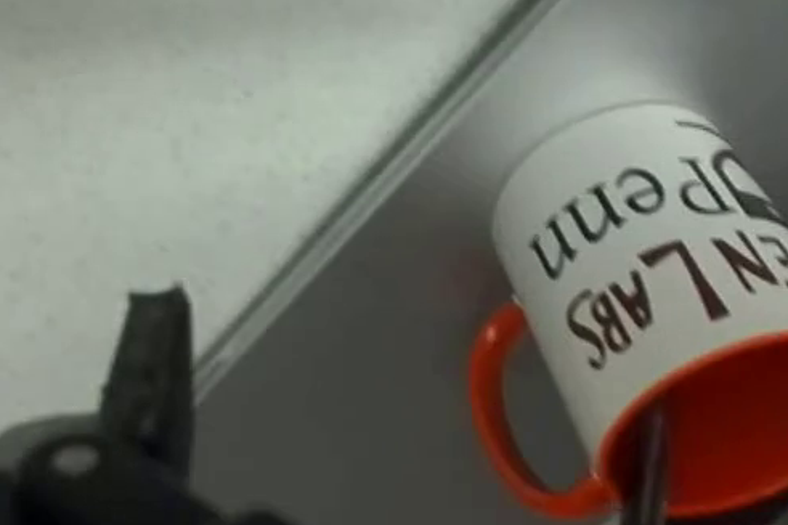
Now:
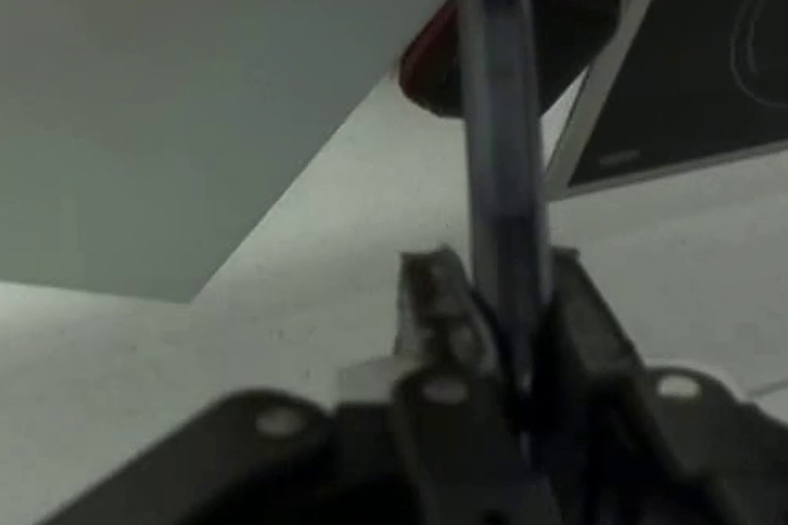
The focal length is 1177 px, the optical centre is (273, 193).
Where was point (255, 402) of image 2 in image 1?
on the gripper
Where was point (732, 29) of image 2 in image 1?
out of view
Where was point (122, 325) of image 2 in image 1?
out of view
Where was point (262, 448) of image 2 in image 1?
on the gripper
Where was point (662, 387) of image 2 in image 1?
on the gripper
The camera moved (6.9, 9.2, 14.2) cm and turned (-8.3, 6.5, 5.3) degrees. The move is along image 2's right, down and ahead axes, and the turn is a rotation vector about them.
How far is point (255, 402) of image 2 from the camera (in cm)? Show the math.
Same point in image 1: it moves with the camera, so can't triangulate
Depth ~ 12.2 cm
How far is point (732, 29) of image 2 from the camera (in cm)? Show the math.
Same point in image 1: out of view, so can't triangulate
Depth ~ 50.1 cm
